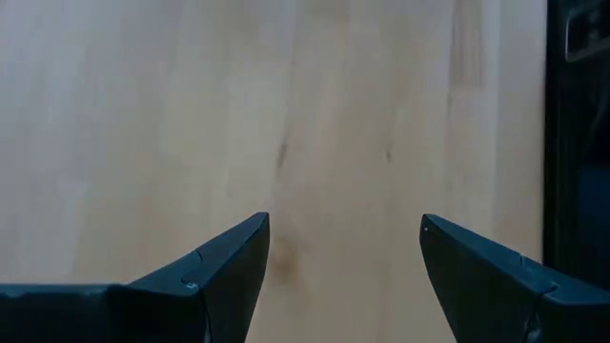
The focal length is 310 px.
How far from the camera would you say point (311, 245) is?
Point (311, 245) has a depth from the camera of 25.0 cm.
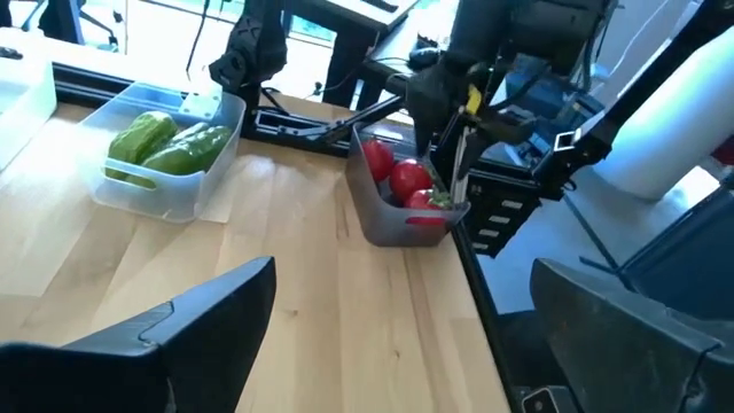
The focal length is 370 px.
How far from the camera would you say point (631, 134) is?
Point (631, 134) has a depth from the camera of 260.4 cm.
